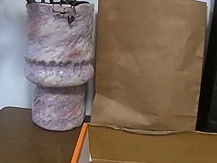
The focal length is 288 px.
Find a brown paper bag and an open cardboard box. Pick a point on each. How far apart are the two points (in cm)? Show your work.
Brown paper bag: at (151, 61), depth ~ 51.7 cm
Open cardboard box: at (197, 140), depth ~ 43.6 cm
Gap in the image plane ~ 15.0 cm
Depth gap = 51.7 - 43.6 = 8.1 cm
Distance = sqrt(gap in the image plane**2 + depth gap**2) = sqrt(15.0**2 + 8.1**2) = 17.0 cm
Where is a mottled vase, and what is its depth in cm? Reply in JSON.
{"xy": [60, 67], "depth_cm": 48.5}
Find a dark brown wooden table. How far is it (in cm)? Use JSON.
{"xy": [12, 157], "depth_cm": 44.6}
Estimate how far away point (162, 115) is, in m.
0.536
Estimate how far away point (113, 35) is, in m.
0.527
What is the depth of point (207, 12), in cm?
52.7
